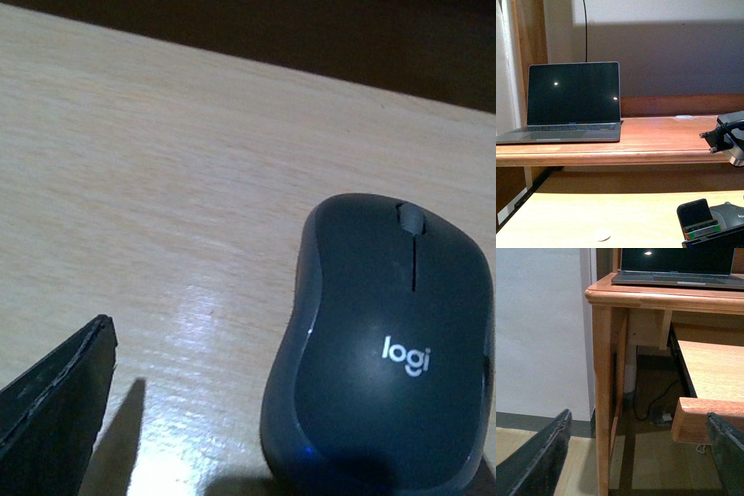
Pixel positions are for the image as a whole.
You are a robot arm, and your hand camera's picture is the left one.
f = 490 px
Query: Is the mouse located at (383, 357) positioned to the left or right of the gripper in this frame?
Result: right
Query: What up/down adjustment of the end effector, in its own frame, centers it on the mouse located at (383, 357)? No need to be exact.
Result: down: 1 cm
